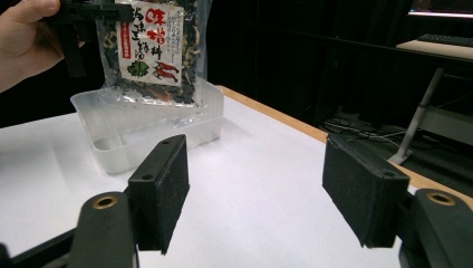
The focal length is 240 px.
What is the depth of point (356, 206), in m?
0.078
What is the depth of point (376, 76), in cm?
192.9
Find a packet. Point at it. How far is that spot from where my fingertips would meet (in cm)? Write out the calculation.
Where the fingertips would meet: at (255, 148), depth ≈ 11.2 cm
Packet: at (152, 47), depth ≈ 37.2 cm
Ahead = object depth - fingertip depth = 37.2 - 11.2 = 26.0 cm
Right of the fingertips ≈ -13.8 cm
Down from the fingertips ≈ -13.9 cm
Total distance = √(ahead² + right² + down²) = √(26.0² + (-13.8)² + (-13.9)²) = 32.6 cm
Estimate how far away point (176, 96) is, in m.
0.408
